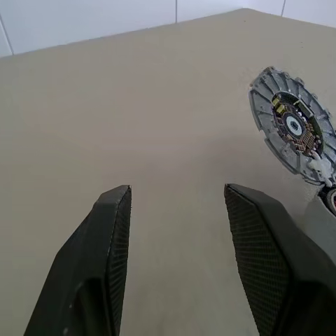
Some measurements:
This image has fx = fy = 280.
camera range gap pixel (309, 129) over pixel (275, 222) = 129 millimeters
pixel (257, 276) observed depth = 74 millimeters
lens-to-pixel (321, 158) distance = 194 millimeters
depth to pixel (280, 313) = 64 millimeters
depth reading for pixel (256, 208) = 77 millimeters
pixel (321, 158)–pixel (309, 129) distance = 22 millimeters
